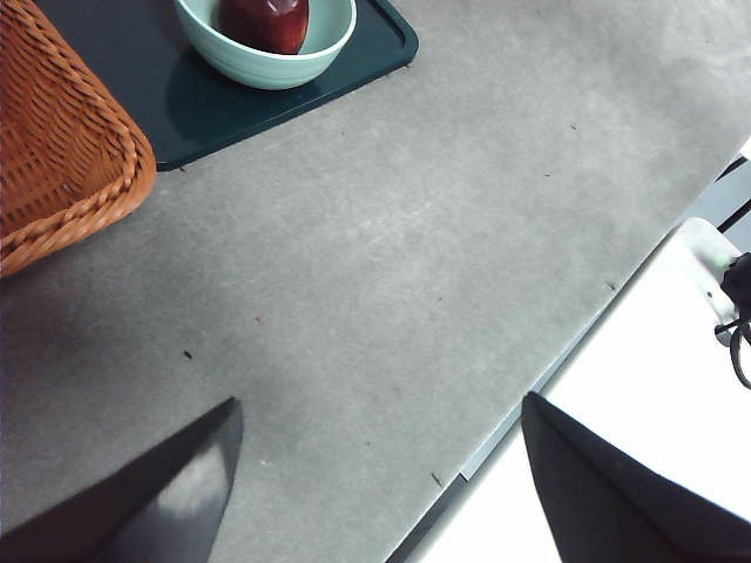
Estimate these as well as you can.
1. Taking the point where the gripper's fingers meet when closed as the origin, give the x, y, z location of the apple in mm along the camera axes, x right, y down, z forward.
(-74, -197, 227)
